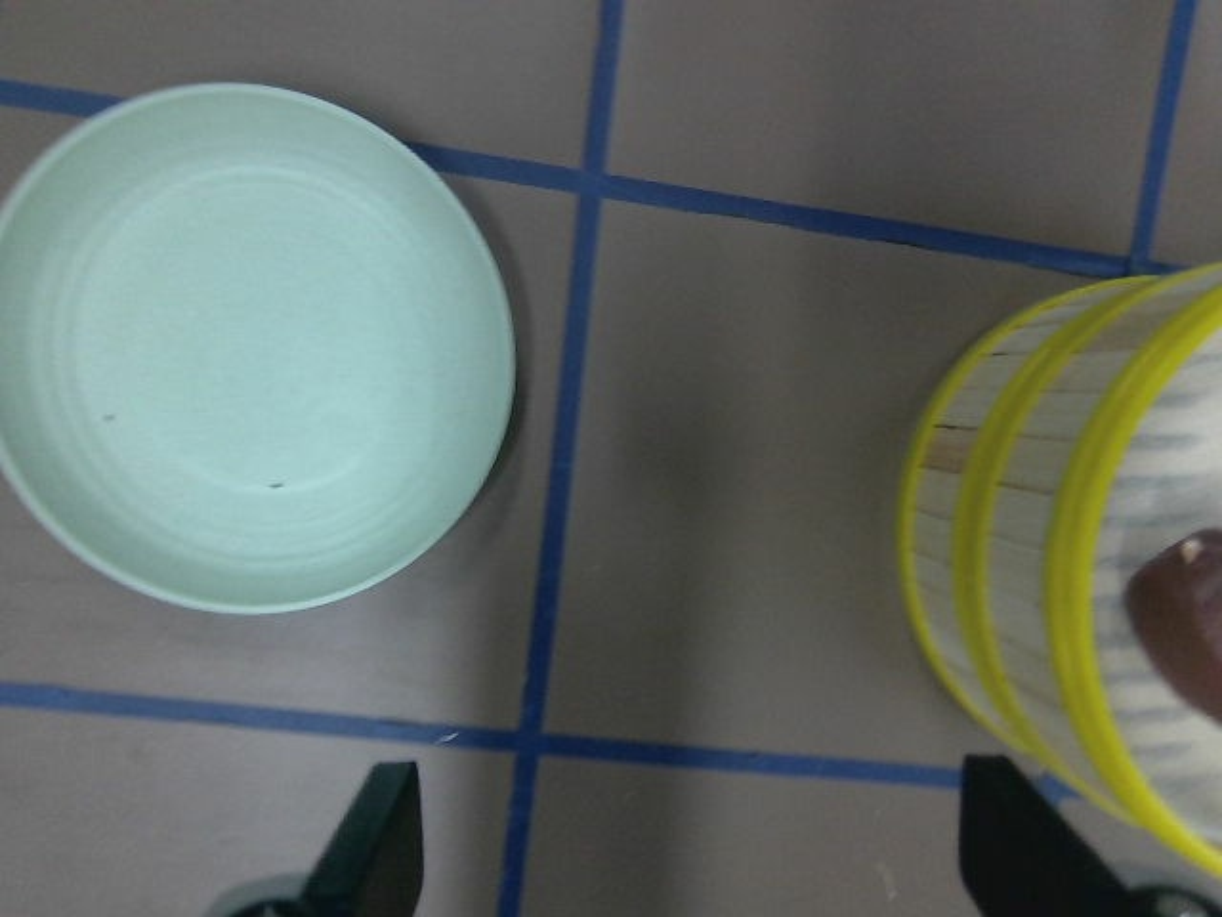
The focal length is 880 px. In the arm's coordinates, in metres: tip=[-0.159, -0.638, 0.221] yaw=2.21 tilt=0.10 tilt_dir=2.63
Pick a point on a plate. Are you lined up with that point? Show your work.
Plate: pixel (256, 333)
Going straight down, the gripper lands at: (597, 562)
Error right in the picture: about -0.137 m
Error up in the picture: about 0.099 m
Picture right, in the arm's axes = (cos(yaw), sin(yaw)) = (cos(2.21), sin(2.21)) = (-0.597, 0.803)
Picture up, in the arm's axes = (-sin(yaw), cos(yaw)) = (-0.803, -0.597)
Move = error right * picture right + error up * picture up = -0.137 * (-0.597, 0.803) + 0.099 * (-0.803, -0.597) = (0.002, -0.169) m
New position = tip + move = (-0.159, -0.638) + (0.002, -0.169) = (-0.157, -0.807) m
Distance to move = sqrt(0.002^2 + (-0.169)^2) = 0.169 m
Lined up (within 0.02 m)? 0.169 >= 0.02, so no
